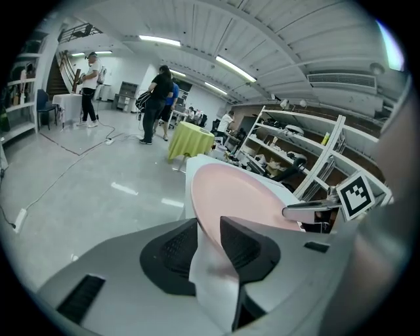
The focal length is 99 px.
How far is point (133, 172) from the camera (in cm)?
113.5
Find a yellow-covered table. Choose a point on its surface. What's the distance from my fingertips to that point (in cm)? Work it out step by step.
Where the fingertips would meet: at (216, 213), depth ~ 11.0 cm
Yellow-covered table: at (190, 140), depth ~ 133.4 cm
Ahead = object depth - fingertip depth = 133.4 - 11.0 = 122.4 cm
Right of the fingertips ~ -27.1 cm
Down from the fingertips ~ -42.3 cm
Distance = sqrt(ahead**2 + right**2 + down**2) = sqrt(122.4**2 + (-27.1)**2 + (-42.3)**2) = 132.3 cm
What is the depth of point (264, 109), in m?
2.28
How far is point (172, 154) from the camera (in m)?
1.46
